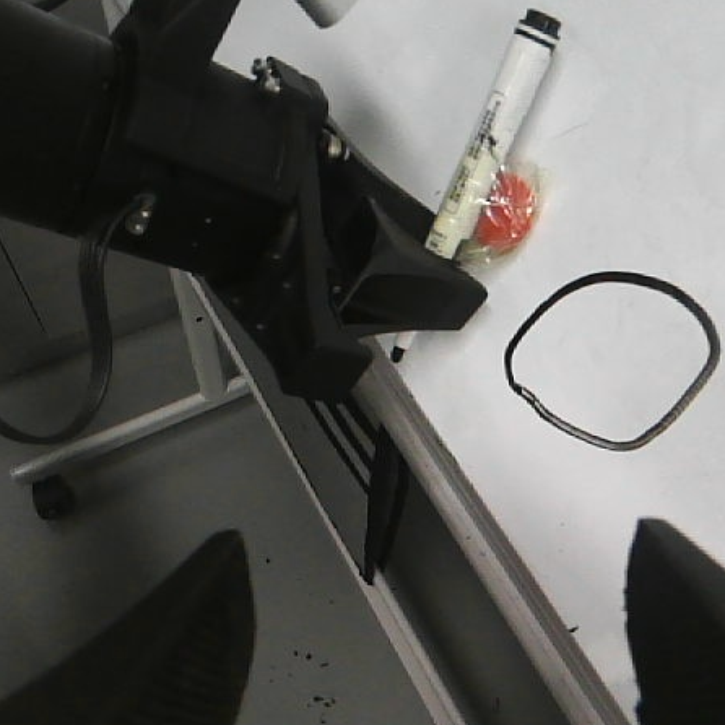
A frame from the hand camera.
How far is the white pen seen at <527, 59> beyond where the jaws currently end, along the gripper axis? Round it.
20cm
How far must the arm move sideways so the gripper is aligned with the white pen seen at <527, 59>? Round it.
3cm right
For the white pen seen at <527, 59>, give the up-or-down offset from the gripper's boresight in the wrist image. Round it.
7cm up
